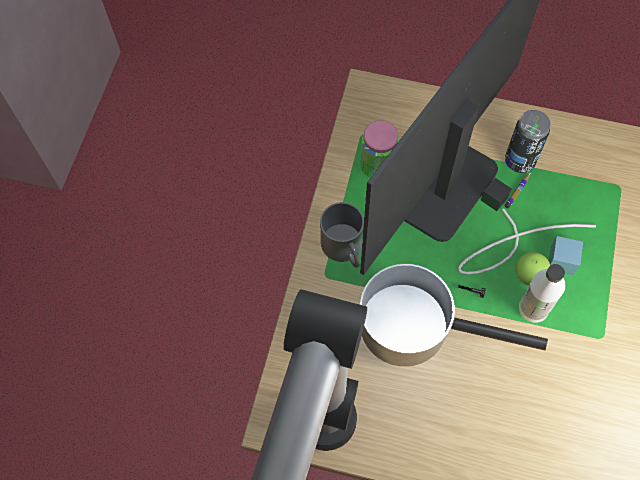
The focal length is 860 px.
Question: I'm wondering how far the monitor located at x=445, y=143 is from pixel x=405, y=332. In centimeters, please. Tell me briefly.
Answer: Just about 36 centimeters.

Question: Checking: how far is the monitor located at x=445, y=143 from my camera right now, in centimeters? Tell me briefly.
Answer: Approximately 157 centimeters.

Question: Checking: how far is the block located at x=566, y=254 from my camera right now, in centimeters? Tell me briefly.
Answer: Maybe 164 centimeters.

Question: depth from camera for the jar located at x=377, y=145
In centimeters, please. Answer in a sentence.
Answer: It's roughly 166 centimeters from the lens.

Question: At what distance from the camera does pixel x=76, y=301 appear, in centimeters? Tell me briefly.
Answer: Looks like 255 centimeters.

